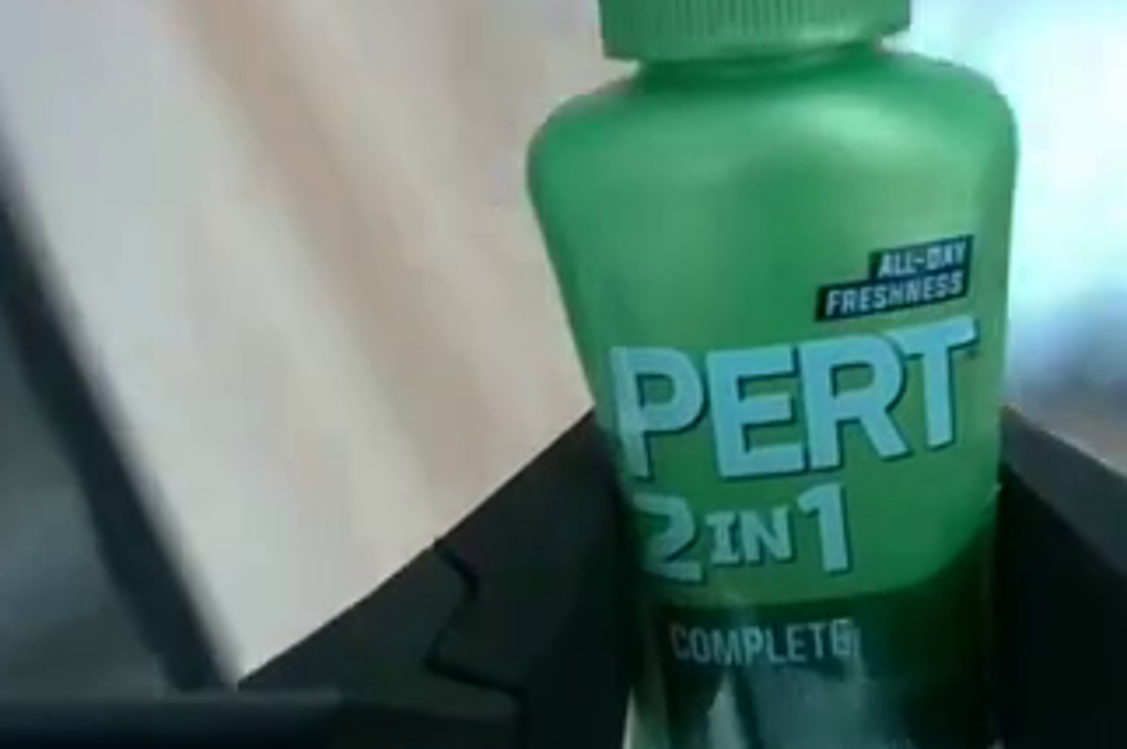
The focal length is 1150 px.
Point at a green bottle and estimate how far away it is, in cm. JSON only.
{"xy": [771, 183], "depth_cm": 7.3}
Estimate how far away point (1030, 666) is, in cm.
8.7
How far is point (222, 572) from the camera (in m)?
0.278
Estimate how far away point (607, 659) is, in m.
0.076
